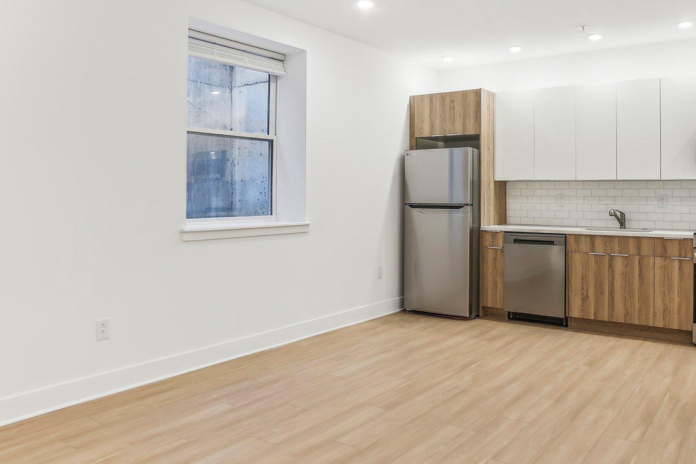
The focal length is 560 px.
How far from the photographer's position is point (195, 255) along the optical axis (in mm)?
4056

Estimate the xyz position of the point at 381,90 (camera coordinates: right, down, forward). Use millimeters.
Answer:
(352, -1426, 5573)

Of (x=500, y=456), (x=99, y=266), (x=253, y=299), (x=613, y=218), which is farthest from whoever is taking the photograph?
(x=613, y=218)

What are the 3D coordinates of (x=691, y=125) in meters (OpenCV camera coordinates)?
(3.00, -0.93, 4.55)

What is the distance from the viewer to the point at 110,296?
11.8 ft

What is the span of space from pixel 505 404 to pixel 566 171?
2.90 m

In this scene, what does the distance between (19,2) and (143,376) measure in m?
2.27

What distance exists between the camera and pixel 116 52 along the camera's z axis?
3546mm

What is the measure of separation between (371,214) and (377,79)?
1347 millimetres

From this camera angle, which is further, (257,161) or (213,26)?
(257,161)

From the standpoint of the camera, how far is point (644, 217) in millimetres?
5121

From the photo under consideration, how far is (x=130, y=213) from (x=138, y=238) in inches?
6.7

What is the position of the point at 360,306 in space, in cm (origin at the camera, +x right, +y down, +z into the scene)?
(14, 70, 542)

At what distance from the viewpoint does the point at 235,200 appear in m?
4.66

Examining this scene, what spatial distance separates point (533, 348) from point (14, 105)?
378 cm

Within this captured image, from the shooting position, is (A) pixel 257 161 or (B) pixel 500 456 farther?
(A) pixel 257 161

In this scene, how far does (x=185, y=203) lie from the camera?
159 inches

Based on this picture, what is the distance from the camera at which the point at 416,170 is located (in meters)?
5.63

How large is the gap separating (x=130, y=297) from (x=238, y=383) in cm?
86

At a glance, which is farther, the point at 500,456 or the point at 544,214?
the point at 544,214

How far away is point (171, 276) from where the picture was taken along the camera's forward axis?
3.92m

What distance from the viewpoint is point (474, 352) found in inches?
169

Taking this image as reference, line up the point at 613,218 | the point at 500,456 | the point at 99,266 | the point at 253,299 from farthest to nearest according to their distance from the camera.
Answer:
the point at 613,218 > the point at 253,299 > the point at 99,266 > the point at 500,456
